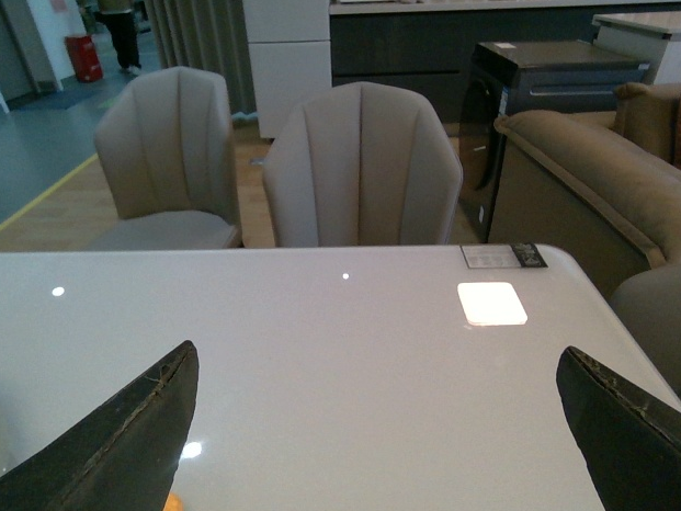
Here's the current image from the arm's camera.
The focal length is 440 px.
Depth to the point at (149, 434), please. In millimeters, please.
about 78 millimeters

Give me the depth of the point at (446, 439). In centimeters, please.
about 49.5 centimeters

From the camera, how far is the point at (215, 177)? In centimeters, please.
about 138.1 centimeters

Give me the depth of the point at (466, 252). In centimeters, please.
about 84.8 centimeters

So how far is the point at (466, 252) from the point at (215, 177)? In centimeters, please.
about 86.7 centimeters

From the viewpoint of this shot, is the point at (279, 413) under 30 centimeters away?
no

